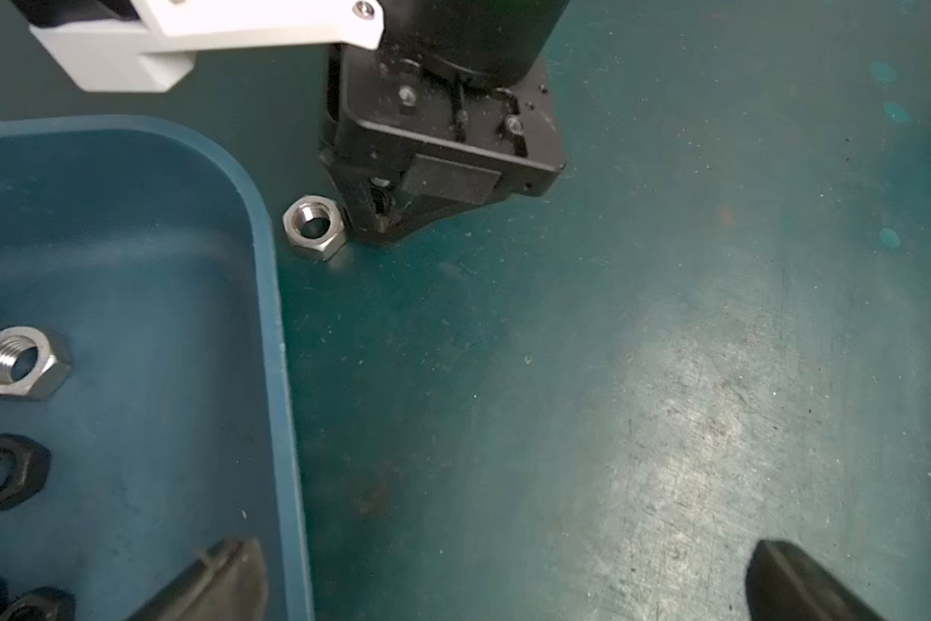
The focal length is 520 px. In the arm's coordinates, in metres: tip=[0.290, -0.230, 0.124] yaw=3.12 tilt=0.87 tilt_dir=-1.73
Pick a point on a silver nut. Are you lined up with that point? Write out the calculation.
Silver nut: at (315, 226)
Spot straight below the gripper: (461, 536)
Offset right in the image ≈ -0.068 m
Offset up in the image ≈ 0.117 m
Image right, in the arm's axes = (cos(yaw), sin(yaw)) = (cos(3.12), sin(3.12)) = (-1.000, 0.022)
Image up, in the arm's axes = (-sin(yaw), cos(yaw)) = (-0.022, -1.000)
Move = offset right × image right + offset up × image up = -0.068 × (-1.000, 0.022) + 0.117 × (-0.022, -1.000) = (0.065, -0.118) m
Target = tip + move = (0.290, -0.230) + (0.065, -0.118) = (0.355, -0.348) m
Length of the move = √(0.065² + (-0.118)²) = 0.135 m
Lined up (within 0.02 m)? 0.135 ≥ 0.02, so no
